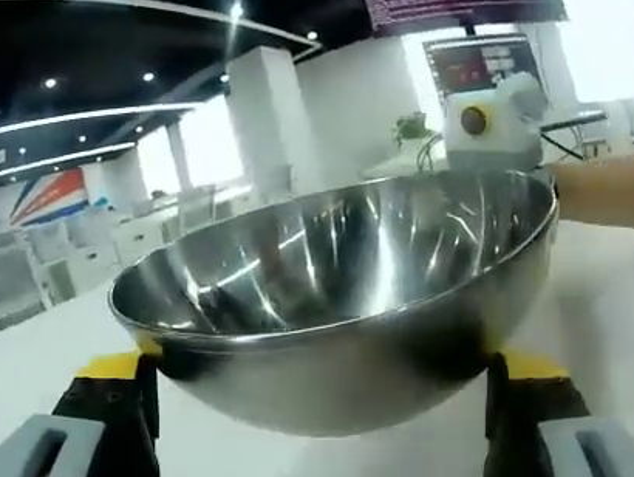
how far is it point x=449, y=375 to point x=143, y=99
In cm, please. 559.6
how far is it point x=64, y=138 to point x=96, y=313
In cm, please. 600.1
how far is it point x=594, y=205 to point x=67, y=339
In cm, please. 78.5
